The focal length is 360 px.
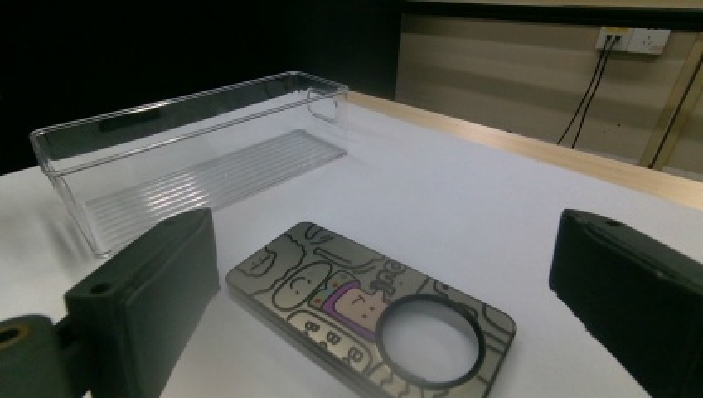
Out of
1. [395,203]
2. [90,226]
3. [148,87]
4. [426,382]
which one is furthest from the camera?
[148,87]

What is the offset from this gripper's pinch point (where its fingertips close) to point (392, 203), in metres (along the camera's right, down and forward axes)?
(0.027, -0.003, 0.200)

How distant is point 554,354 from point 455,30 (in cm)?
148.9

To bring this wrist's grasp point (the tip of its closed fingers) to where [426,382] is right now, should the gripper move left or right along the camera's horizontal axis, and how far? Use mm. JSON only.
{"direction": "right", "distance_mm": 27}

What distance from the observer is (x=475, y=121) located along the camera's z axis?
5.102 ft

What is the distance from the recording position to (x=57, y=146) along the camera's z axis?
29.2 cm

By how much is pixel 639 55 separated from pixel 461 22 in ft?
1.967

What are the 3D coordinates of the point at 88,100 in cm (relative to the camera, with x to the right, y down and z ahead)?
(-47.9, -18.0, 65.4)

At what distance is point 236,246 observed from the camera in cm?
27.2

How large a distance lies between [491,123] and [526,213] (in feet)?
4.399

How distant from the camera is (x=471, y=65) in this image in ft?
4.764

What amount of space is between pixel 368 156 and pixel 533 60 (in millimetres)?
1212

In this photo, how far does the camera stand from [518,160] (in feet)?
1.213

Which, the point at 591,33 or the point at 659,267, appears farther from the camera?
the point at 591,33

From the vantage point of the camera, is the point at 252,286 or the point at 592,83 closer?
the point at 252,286

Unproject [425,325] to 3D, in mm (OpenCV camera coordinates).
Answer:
(42, 71, 202)

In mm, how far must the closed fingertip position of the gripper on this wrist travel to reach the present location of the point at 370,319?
103

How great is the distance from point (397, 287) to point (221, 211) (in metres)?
0.174

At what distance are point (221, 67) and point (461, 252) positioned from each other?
0.778 meters

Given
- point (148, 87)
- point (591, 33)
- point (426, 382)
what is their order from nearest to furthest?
point (426, 382), point (148, 87), point (591, 33)

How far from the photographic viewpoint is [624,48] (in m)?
1.126

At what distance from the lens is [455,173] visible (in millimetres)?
353

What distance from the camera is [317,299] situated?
0.211 metres

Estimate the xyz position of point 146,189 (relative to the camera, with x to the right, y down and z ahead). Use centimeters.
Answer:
(-15.2, -0.7, 26.7)

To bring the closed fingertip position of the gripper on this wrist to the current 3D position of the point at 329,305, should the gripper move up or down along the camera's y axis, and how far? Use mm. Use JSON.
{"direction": "down", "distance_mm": 55}

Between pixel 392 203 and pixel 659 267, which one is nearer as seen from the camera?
pixel 659 267

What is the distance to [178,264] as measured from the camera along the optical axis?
0.232 feet
